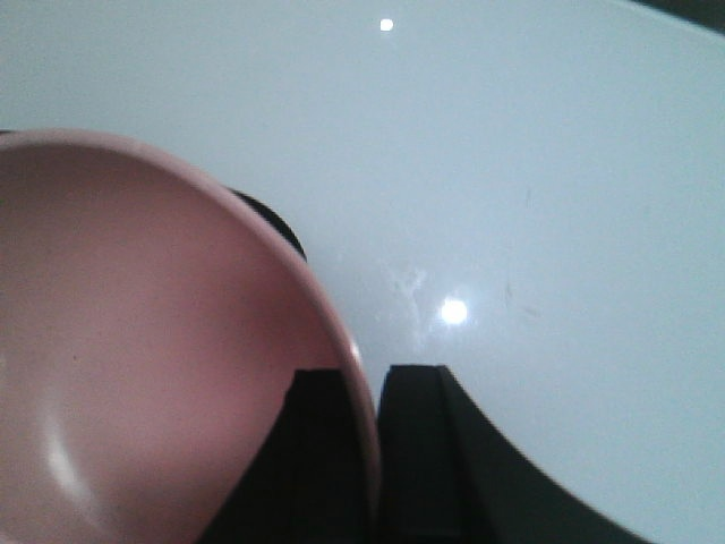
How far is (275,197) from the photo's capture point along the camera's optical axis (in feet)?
1.420

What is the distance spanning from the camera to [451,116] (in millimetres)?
484

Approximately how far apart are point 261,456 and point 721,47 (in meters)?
0.626

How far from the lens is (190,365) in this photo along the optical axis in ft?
0.490

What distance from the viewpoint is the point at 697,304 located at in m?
0.376

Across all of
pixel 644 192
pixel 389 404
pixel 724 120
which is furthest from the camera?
pixel 724 120

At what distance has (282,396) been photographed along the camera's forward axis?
143mm

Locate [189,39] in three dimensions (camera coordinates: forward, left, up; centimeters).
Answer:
(55.1, 16.6, 21.5)

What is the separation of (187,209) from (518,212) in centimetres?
34.0

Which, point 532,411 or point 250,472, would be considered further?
point 532,411

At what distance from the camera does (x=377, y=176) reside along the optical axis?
1.459ft

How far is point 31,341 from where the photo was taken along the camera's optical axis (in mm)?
146

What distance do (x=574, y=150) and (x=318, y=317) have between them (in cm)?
38.9

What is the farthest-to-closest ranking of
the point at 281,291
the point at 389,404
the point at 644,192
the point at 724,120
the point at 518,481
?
the point at 724,120 > the point at 644,192 > the point at 281,291 > the point at 389,404 > the point at 518,481

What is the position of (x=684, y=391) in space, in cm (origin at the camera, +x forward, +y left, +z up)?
(34.2, -19.8, -8.0)

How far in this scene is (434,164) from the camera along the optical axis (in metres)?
0.452

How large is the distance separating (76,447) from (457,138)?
15.20 inches

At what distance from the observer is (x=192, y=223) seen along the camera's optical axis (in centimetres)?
12.6

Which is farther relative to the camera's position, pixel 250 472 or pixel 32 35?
pixel 32 35

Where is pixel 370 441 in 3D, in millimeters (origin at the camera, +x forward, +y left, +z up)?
(93, -2, -30)

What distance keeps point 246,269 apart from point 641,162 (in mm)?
414

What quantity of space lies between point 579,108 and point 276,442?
0.476 meters

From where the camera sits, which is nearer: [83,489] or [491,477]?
[491,477]
